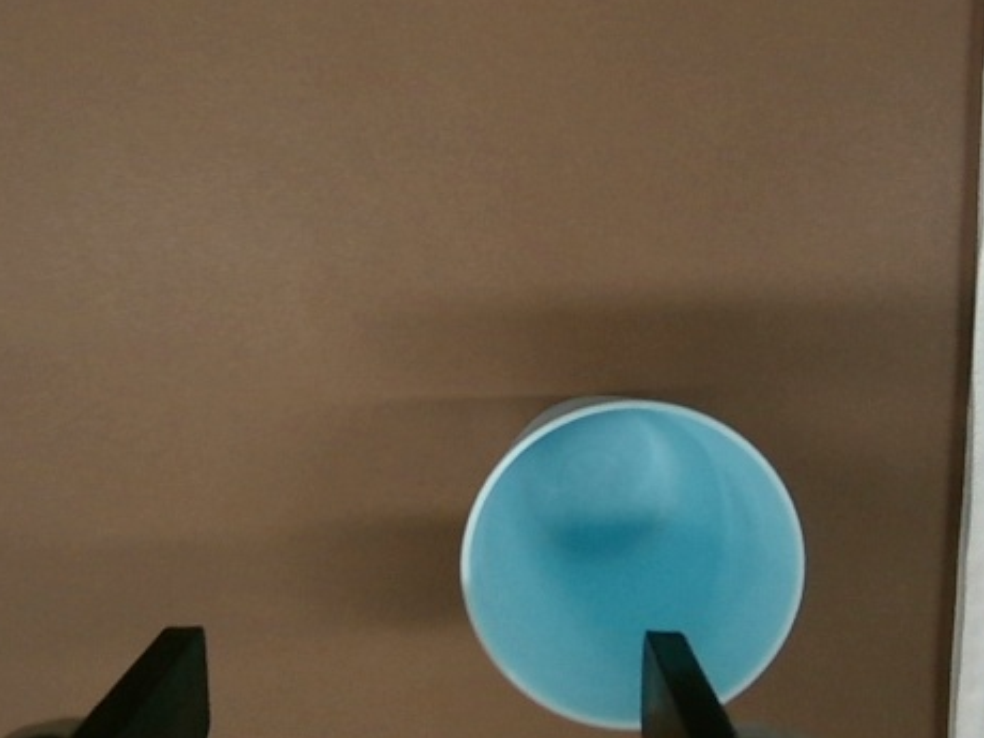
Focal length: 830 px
Prompt: The small light-blue handleless tapered cup @ column 629, row 559, left of the hand or right of it? Reply in plain English.
Response: Right!

Prompt: how far ahead along the gripper direction is the small light-blue handleless tapered cup @ column 629, row 559
I need it in inches. Reply in plain English.
Response: 3.9 in or so.

